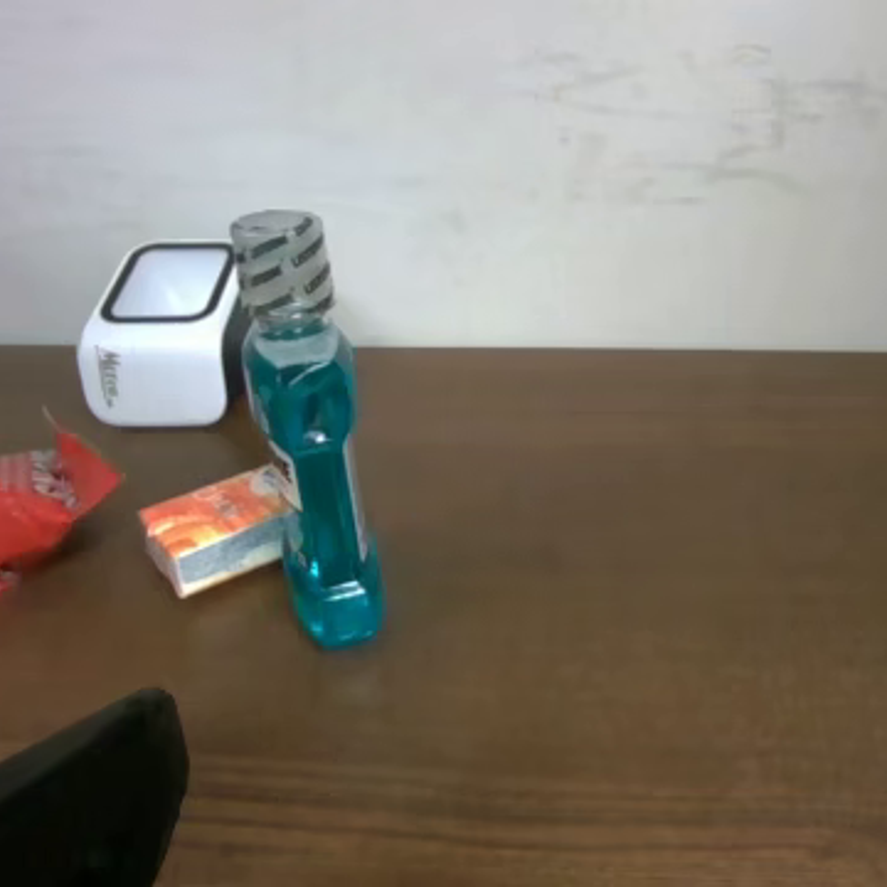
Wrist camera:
Operator: If the bottle at pixel (296,353) is the target, which direction of camera turn would worsen the aim, right or left?
Robot: right
Operator: Looking at this photo's reflection in a mirror, which side of the picture is the bottle at pixel (296,353) on, left or right?
Robot: right
